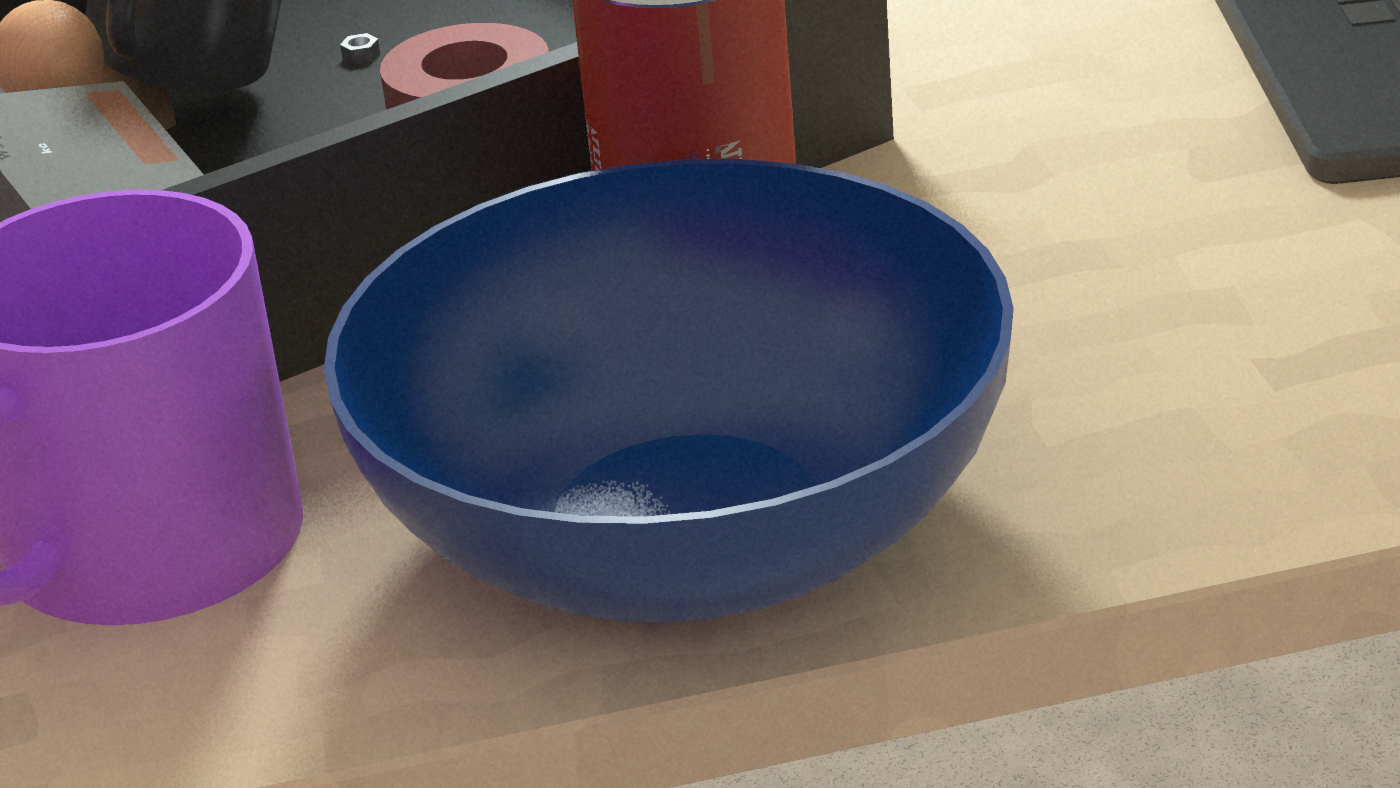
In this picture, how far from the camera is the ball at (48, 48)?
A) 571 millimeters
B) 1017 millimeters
B) 1017 millimeters
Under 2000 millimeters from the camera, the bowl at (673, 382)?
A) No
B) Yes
B) Yes
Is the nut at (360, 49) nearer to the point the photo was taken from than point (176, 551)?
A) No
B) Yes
A) No
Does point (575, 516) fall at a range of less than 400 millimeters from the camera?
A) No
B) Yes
A) No
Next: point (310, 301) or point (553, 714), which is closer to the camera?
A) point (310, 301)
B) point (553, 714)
B) point (553, 714)
